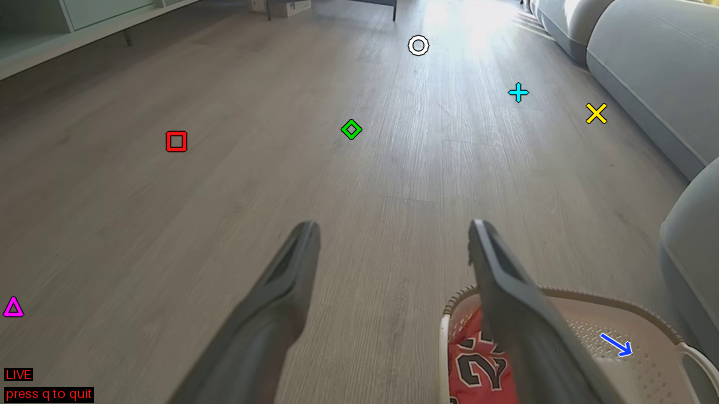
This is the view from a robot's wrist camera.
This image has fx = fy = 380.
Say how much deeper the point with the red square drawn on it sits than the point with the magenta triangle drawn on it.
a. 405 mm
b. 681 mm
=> a
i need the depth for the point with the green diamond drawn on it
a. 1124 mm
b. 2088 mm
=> a
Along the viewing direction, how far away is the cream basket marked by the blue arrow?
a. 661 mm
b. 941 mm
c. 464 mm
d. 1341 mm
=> c
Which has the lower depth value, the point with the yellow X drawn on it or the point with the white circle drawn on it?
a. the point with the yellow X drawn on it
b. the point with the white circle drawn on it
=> a
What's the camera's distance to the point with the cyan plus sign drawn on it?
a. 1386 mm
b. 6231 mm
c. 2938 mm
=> a
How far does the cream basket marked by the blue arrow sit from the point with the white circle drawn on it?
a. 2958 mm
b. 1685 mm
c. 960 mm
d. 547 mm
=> b
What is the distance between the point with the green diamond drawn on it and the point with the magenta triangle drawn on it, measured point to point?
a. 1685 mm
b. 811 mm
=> b
